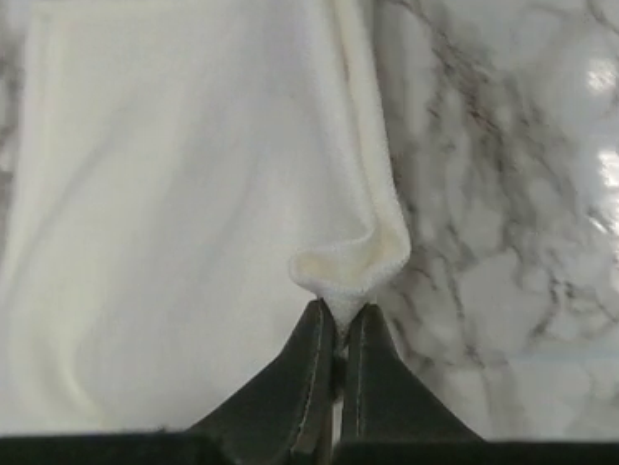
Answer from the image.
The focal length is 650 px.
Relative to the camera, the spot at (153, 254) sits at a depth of 30 centimeters.
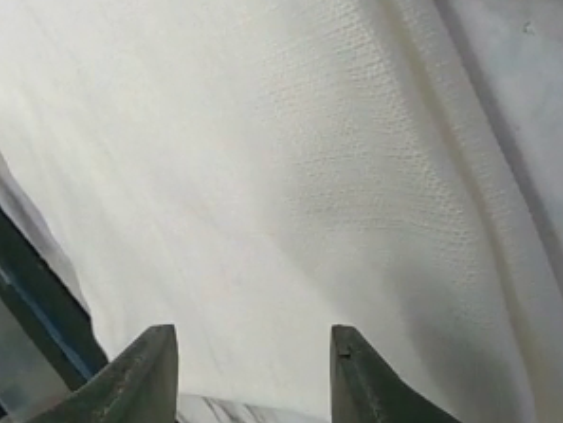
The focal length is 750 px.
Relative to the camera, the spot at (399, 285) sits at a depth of 16 centimeters.
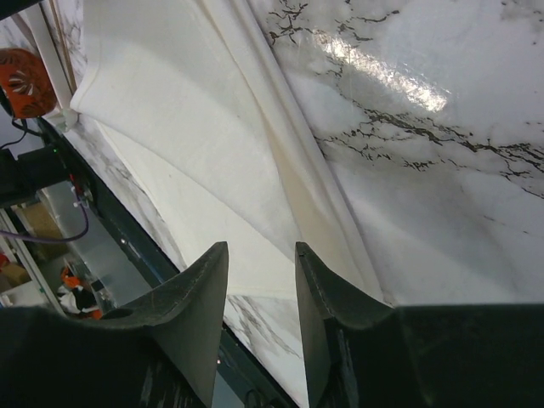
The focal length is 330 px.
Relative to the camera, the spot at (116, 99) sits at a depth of 30 centimeters.
